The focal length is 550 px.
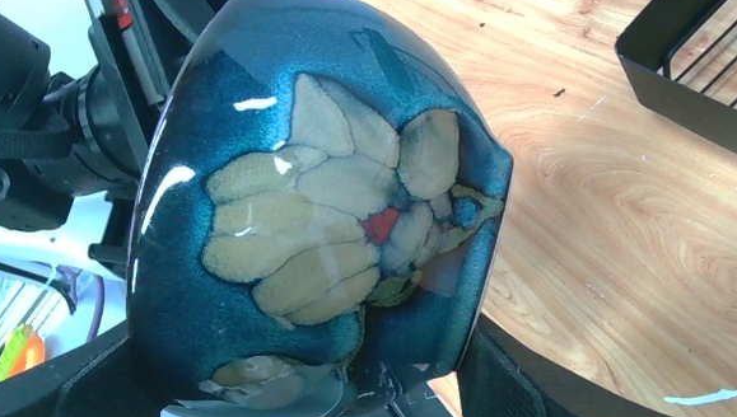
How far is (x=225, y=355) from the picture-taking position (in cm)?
10.2

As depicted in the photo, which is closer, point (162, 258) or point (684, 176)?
point (162, 258)

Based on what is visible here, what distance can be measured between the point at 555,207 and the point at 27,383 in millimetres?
337

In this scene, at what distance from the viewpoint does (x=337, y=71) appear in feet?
0.355

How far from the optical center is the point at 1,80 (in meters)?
0.230

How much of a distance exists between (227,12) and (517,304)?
291 mm

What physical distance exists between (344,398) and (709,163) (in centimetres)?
29.7

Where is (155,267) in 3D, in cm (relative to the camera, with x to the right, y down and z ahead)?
(-4.0, 1.1, 9.9)

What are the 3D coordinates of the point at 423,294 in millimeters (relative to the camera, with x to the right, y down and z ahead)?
(11, 18, 114)

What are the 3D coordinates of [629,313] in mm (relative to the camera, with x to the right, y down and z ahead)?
(147, 60, 315)

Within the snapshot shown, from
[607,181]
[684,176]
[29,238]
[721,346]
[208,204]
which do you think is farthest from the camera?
[29,238]

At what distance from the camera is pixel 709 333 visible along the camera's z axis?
0.288m

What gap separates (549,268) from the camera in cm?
35.4

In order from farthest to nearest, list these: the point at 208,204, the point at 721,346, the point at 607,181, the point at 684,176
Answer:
the point at 607,181 > the point at 684,176 > the point at 721,346 > the point at 208,204

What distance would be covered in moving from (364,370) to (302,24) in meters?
0.073

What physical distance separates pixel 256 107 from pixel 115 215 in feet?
1.143

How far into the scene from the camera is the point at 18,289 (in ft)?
2.826

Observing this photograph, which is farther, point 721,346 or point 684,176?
point 684,176

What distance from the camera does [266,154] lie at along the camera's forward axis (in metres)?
0.100

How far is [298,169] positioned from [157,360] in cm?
4.7

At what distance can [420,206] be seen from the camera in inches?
4.40

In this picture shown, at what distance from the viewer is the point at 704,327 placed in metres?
0.291
